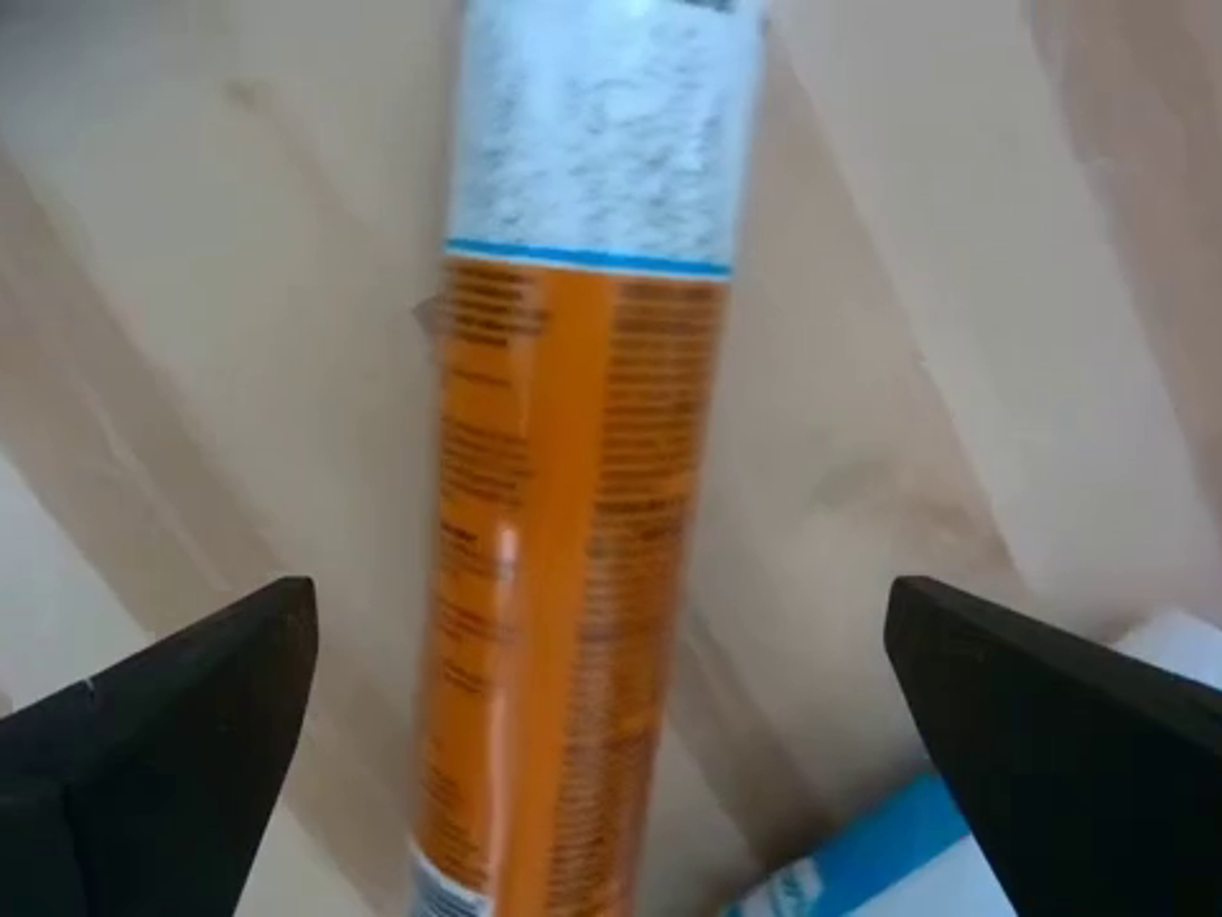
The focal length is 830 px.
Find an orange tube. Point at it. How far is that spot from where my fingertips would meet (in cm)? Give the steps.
Where the fingertips would meet: pixel (607, 603), depth ~ 10.9 cm
Orange tube: pixel (574, 510), depth ~ 13.3 cm
Forward = object depth - fingertip depth = 13.3 - 10.9 = 2.4 cm
Right of the fingertips ~ -0.3 cm
Down from the fingertips ~ -1.1 cm
Total distance = sqrt(forward**2 + right**2 + down**2) = sqrt(2.4**2 + (-0.3)**2 + (-1.1)**2) = 2.7 cm
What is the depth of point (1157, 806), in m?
0.066
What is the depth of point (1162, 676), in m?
0.076
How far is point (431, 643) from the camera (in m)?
0.154
